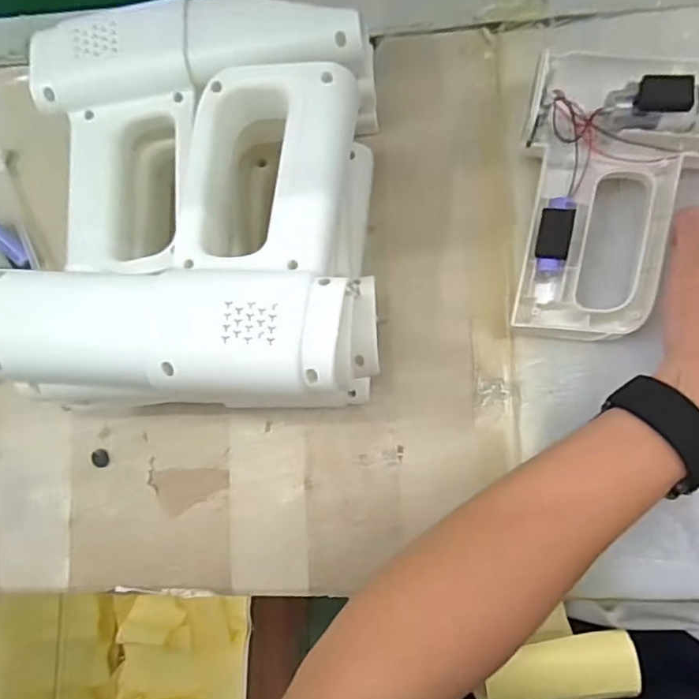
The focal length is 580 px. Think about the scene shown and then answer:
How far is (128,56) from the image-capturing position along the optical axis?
38.2cm

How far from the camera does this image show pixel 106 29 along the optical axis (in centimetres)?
38.3

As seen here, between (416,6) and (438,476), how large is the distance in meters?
0.35

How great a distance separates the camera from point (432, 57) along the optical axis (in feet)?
1.46

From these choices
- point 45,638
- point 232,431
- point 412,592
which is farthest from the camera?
point 45,638

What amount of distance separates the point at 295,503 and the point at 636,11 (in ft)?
1.39

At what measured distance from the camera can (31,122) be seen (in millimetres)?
479

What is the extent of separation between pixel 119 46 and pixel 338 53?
134 millimetres

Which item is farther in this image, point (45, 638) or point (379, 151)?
point (45, 638)

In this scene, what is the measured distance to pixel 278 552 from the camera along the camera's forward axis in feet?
1.28

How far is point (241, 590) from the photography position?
0.39m

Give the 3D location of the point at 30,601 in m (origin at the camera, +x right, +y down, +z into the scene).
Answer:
(-0.494, 0.397, 0.865)

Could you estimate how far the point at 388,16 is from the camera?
1.535ft

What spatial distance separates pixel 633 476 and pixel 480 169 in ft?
0.81

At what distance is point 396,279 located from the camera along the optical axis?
0.42m

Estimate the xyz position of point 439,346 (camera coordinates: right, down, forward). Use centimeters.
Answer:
(6.4, 0.1, 40.6)

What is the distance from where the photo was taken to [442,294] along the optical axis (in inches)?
16.17

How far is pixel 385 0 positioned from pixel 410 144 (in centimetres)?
11.7

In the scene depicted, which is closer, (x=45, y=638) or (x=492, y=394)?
(x=492, y=394)

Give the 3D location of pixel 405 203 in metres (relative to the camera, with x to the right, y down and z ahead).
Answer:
(0.042, -0.100, 0.427)

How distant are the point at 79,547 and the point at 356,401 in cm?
22.6

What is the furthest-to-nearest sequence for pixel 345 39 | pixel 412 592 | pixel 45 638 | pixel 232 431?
pixel 45 638 → pixel 232 431 → pixel 345 39 → pixel 412 592

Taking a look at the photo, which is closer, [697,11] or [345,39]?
[345,39]
